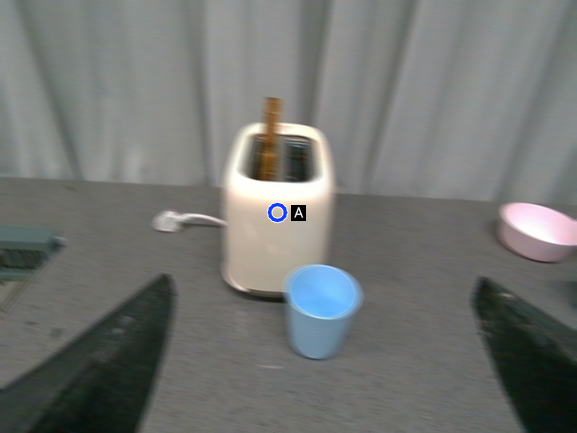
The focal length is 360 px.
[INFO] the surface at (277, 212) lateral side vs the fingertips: left
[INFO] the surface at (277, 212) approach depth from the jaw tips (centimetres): 26.6
